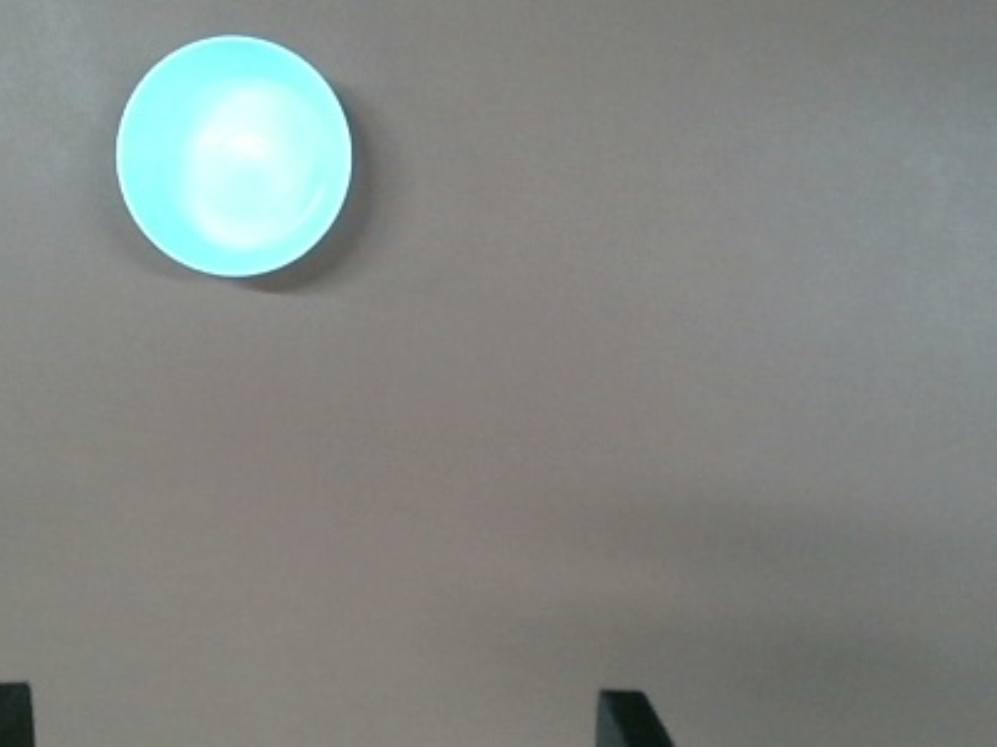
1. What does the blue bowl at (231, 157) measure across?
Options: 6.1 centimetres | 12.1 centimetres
12.1 centimetres
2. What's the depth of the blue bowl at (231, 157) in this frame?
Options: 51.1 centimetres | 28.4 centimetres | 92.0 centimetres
51.1 centimetres
